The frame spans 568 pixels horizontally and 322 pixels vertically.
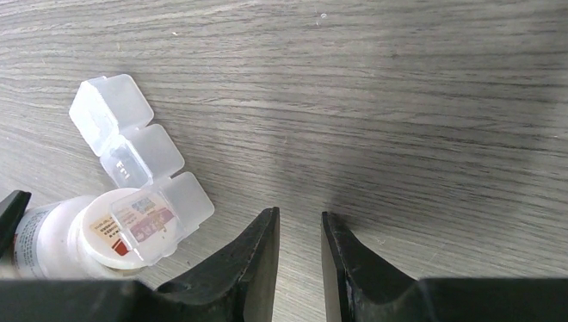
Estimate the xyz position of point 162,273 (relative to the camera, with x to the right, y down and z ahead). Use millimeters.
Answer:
(-92, 85, 283)

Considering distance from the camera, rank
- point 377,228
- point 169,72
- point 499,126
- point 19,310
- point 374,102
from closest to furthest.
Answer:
point 19,310 < point 499,126 < point 374,102 < point 377,228 < point 169,72

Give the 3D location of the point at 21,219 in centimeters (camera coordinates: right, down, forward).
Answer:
(-13.7, 3.1, 20.0)

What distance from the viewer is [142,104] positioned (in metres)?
0.19

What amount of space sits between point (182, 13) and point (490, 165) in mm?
126

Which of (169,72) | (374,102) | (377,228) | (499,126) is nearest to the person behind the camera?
(499,126)

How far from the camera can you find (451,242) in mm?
120

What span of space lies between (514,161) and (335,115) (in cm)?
5.6

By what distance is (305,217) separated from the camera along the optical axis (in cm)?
15.8

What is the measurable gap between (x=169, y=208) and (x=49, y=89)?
0.498 feet

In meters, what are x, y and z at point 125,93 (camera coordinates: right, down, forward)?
(-0.078, -0.033, 0.188)

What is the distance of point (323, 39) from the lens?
0.12 m

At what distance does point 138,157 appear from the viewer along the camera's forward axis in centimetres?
18.1

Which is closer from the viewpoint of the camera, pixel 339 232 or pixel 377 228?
pixel 339 232

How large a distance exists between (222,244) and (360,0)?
0.15 metres

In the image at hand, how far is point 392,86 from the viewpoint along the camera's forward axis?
0.363ft

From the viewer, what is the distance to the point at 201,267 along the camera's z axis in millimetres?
89

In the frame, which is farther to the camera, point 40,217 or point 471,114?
point 40,217

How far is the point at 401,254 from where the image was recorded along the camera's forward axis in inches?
5.31

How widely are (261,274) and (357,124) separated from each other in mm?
58

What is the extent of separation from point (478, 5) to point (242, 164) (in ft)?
0.37

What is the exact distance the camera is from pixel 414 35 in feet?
0.33
